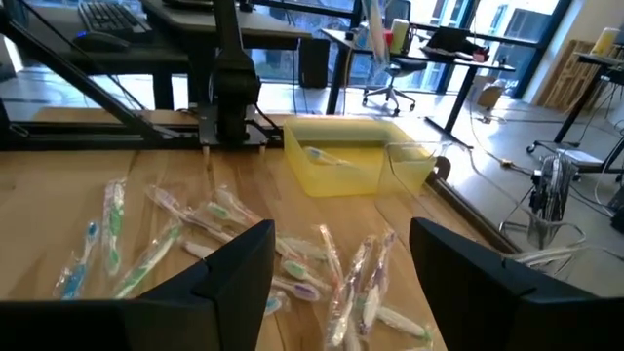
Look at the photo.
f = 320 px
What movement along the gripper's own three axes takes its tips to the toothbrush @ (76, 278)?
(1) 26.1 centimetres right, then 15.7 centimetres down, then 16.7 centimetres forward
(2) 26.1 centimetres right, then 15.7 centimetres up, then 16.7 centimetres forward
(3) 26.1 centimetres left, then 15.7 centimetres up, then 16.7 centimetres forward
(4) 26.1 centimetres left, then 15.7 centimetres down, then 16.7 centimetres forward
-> 4
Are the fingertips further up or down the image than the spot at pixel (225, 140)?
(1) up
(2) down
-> 2
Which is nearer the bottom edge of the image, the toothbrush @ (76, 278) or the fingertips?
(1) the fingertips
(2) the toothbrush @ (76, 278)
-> 2
